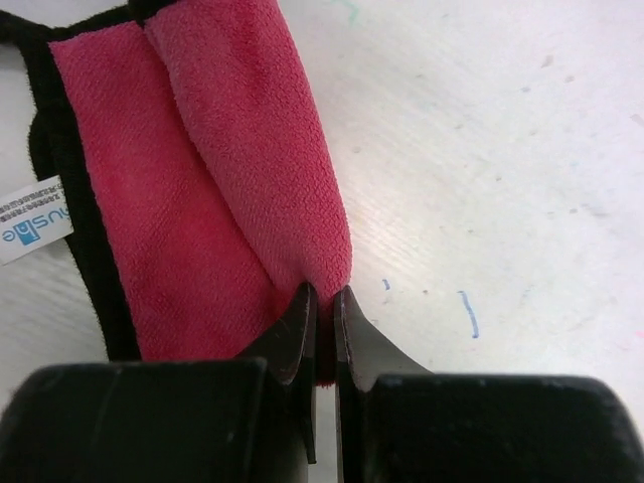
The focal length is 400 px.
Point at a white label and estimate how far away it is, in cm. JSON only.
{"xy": [34, 215], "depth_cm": 14.8}
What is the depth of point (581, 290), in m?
0.202
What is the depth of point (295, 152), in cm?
14.1
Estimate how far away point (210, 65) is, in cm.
14.3
